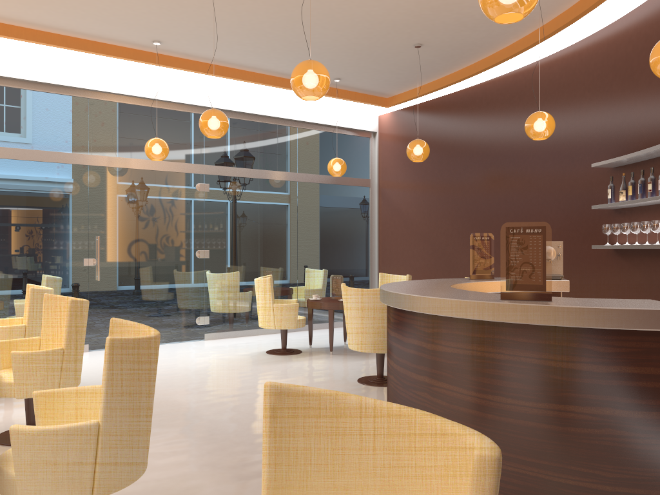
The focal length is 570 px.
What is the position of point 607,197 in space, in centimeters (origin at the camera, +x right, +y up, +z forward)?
(302, 54, 622)

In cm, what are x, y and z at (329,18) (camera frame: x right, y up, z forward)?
(-1, 261, 651)

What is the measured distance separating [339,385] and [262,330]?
3589mm

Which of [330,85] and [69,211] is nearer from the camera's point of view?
[69,211]

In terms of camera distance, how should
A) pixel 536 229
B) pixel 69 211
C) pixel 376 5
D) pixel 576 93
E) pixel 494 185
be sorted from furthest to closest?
pixel 494 185, pixel 69 211, pixel 576 93, pixel 376 5, pixel 536 229

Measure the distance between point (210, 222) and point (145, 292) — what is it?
4.64 feet

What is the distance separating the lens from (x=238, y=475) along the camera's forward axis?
136 inches

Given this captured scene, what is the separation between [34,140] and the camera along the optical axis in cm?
729

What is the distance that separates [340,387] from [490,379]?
2852 millimetres

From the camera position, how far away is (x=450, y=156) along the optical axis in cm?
890

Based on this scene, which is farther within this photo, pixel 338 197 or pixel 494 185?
pixel 338 197

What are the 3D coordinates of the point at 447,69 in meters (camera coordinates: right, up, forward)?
(1.73, 2.61, 8.39)

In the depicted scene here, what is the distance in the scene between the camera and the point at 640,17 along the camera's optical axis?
18.6 ft

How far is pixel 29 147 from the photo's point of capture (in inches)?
286

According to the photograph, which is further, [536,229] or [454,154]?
[454,154]

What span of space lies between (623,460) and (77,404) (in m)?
2.66

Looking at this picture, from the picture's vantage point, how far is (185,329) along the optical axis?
843 centimetres

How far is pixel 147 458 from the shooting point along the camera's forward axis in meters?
2.63

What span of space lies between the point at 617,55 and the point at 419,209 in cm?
403

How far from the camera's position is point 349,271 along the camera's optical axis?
10126 mm

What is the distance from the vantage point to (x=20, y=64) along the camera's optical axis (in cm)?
713

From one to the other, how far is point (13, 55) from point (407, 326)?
20.8 ft

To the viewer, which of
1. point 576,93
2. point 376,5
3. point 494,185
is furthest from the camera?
point 494,185
